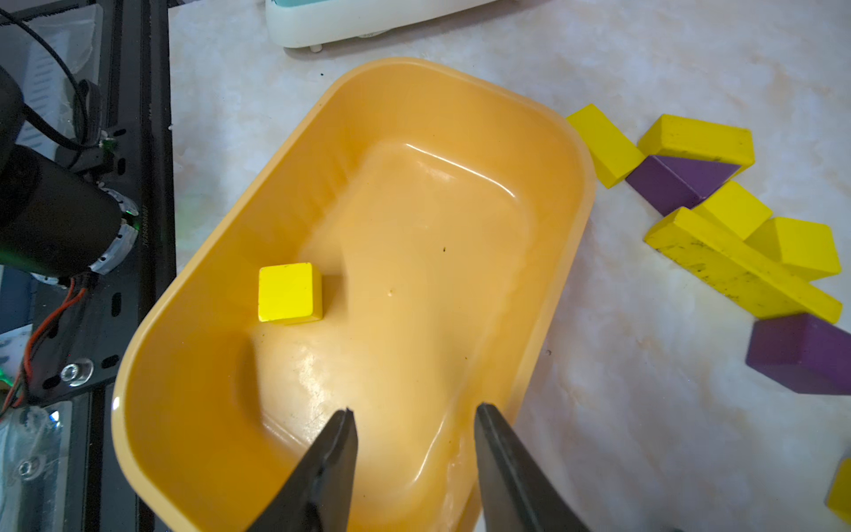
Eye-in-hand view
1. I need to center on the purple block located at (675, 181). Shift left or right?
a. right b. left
a
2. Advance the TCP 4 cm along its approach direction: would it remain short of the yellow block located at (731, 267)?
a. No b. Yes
b
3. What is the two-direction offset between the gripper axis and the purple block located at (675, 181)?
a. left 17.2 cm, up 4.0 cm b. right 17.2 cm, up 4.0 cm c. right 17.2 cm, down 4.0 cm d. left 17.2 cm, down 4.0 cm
b
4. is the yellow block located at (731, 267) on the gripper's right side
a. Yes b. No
a
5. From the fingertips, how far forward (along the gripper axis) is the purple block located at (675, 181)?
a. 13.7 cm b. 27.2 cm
a
